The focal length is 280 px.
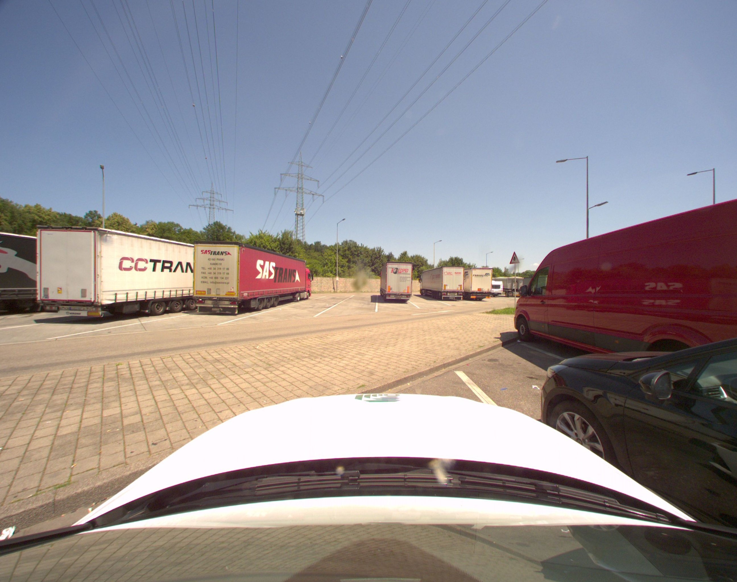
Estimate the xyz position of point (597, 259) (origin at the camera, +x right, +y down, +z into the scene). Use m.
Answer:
(4.18, -0.54, 5.15)

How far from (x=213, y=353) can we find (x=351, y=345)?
3.01m

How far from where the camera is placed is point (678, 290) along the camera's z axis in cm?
363

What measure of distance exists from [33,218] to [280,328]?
364ft

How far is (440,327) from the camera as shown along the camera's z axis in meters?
9.99

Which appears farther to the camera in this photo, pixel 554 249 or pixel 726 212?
pixel 554 249

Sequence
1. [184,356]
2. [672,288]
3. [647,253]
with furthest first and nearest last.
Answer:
1. [184,356]
2. [647,253]
3. [672,288]

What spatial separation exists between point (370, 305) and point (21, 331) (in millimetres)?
18352

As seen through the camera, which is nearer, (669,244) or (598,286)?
(669,244)

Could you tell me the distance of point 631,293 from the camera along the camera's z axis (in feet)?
14.2

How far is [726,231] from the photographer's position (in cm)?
314

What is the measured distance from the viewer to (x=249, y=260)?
53.1 ft

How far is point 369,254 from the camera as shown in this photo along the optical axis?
59527 mm

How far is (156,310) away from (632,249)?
18811mm

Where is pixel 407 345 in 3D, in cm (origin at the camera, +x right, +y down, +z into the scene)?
(84, 141, 698)

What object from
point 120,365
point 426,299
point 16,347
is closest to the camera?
point 120,365

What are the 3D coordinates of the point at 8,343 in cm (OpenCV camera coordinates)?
(-1102, 160, 831)

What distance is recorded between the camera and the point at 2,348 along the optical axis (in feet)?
24.5

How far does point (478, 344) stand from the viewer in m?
7.03

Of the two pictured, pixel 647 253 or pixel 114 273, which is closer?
pixel 647 253

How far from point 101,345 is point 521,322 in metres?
12.0

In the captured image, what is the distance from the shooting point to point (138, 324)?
1203 centimetres

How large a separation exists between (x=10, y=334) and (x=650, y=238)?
57.6 feet
